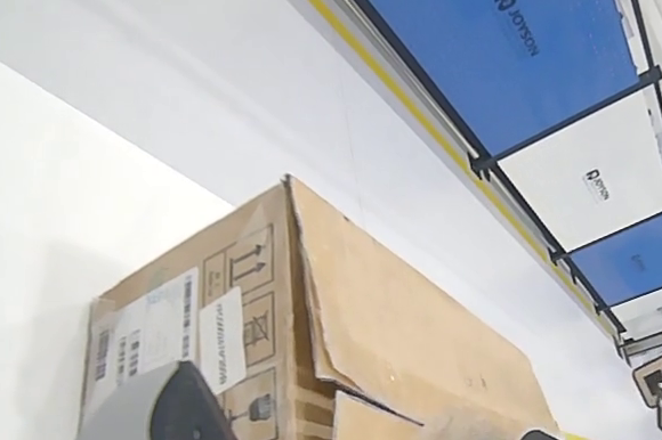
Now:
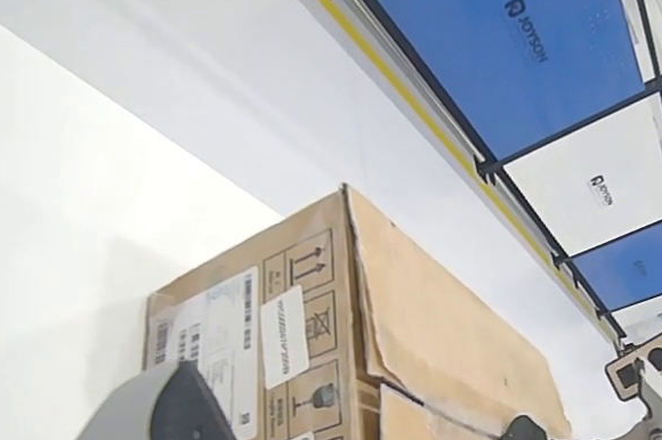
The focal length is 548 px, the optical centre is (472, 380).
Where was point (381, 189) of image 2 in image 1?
[368, 186]
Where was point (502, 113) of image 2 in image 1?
[495, 108]
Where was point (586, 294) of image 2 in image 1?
[584, 290]
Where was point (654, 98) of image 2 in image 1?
[648, 90]
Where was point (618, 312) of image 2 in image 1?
[616, 307]
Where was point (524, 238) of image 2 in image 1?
[520, 234]
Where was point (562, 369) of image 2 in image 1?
[553, 368]
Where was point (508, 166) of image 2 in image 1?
[502, 162]
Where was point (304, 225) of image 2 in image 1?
[244, 221]
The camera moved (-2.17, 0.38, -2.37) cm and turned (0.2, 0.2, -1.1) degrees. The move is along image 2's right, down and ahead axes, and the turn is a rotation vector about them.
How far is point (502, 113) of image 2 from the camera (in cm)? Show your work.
Same point in image 1: (495, 108)
Lens distortion: small
Without the rotation = (495, 108) rotated by (-0.2, -0.2, 1.1) degrees = (498, 111)
Parallax in x = 498 - 502 = -4 px, too small to triangulate
Depth by eye ≈ 287.3 cm
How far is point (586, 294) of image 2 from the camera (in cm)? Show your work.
Same point in image 1: (584, 290)
Lens distortion: small
Without the rotation = (584, 290) rotated by (-0.2, -0.2, 1.1) degrees = (584, 294)
Parallax in x = 584 - 586 = -2 px, too small to triangulate
Depth by eye ≈ 504.2 cm
